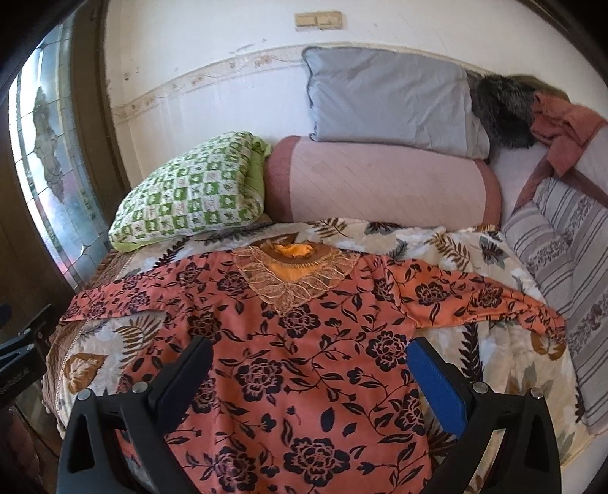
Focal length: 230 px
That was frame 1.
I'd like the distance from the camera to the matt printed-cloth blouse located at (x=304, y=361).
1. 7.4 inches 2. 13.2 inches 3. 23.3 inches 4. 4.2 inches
2. 13.2 inches
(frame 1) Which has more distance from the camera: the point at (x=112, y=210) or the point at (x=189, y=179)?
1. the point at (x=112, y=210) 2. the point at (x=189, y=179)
1. the point at (x=112, y=210)
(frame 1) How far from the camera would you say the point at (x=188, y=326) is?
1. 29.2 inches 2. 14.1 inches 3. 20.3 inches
2. 14.1 inches
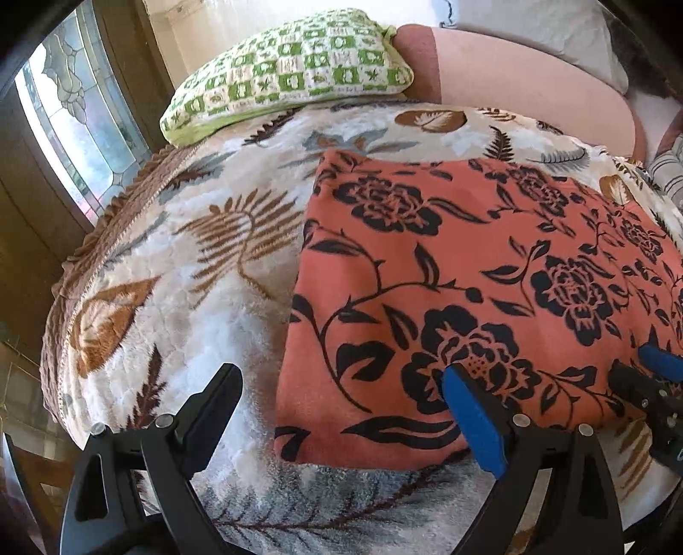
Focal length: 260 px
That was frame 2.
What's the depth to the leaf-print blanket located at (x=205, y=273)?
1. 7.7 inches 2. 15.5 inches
1. 7.7 inches
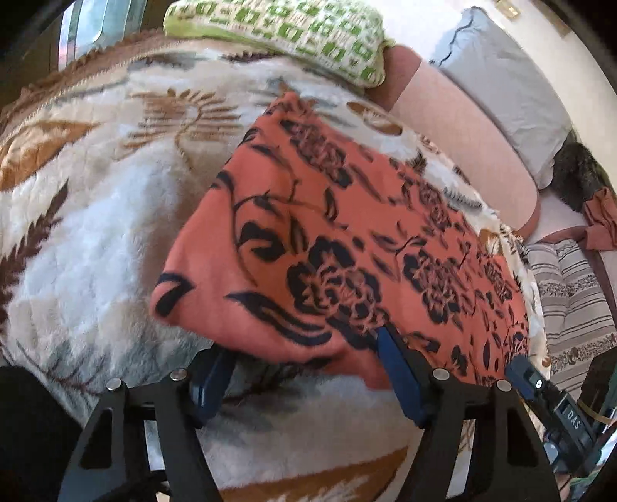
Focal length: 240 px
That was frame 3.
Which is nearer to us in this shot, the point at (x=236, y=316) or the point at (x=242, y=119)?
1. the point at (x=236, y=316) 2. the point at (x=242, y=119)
1. the point at (x=236, y=316)
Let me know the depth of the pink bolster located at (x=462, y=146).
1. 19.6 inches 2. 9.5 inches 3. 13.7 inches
1. 19.6 inches
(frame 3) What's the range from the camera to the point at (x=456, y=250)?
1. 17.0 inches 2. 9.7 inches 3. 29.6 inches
2. 9.7 inches
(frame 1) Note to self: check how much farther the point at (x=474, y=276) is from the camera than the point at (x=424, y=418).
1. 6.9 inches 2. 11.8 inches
1. 6.9 inches
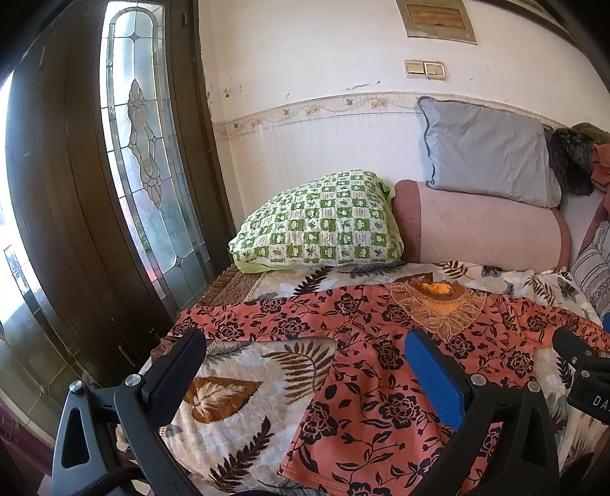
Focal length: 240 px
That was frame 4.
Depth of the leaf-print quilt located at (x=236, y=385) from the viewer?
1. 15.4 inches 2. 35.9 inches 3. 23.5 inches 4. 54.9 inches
1. 15.4 inches
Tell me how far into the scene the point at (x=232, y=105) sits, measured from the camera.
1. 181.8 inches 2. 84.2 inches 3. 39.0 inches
3. 39.0 inches
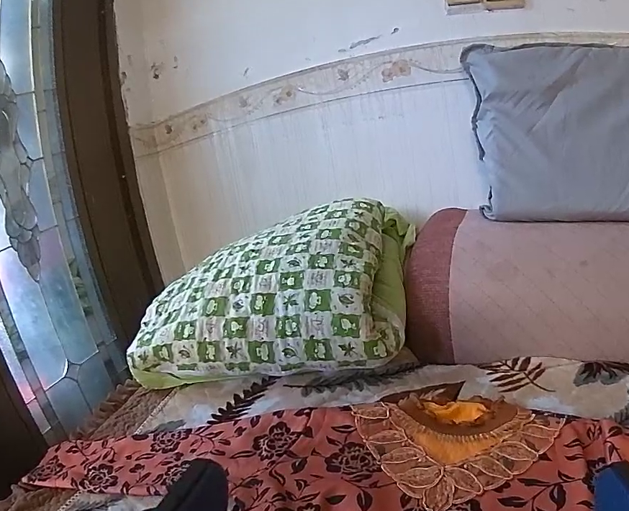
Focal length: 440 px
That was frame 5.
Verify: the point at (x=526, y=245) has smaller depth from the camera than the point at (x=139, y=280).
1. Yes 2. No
1. Yes
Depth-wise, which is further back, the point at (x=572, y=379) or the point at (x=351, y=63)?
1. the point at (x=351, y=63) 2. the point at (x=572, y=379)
1. the point at (x=351, y=63)
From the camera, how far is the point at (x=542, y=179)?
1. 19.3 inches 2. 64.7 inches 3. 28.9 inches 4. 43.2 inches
3. 28.9 inches
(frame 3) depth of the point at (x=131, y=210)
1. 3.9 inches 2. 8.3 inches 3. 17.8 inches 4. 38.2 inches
1. 3.9 inches
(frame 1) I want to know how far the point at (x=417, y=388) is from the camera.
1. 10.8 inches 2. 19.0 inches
1. 10.8 inches
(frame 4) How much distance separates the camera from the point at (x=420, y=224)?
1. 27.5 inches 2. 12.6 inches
1. 27.5 inches
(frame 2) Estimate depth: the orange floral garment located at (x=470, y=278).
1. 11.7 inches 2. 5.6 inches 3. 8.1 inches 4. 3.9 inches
2. 5.6 inches
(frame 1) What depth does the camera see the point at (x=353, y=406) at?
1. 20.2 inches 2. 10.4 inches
2. 10.4 inches
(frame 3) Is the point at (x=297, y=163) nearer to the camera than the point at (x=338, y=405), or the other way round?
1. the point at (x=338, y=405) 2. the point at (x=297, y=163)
1. the point at (x=338, y=405)
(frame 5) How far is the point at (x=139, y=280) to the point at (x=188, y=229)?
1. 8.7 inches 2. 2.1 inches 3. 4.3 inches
1. 8.7 inches
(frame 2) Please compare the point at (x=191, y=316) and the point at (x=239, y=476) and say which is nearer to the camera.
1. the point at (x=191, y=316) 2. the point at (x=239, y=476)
2. the point at (x=239, y=476)
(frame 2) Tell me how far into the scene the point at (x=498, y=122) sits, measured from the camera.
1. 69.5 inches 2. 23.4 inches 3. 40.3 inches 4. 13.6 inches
4. 13.6 inches
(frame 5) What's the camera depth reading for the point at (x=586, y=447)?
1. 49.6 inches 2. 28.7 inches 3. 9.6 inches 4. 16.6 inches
4. 16.6 inches
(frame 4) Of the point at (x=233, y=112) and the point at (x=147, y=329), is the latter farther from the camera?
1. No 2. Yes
1. No
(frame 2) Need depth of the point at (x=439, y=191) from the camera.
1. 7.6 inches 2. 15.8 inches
1. 7.6 inches
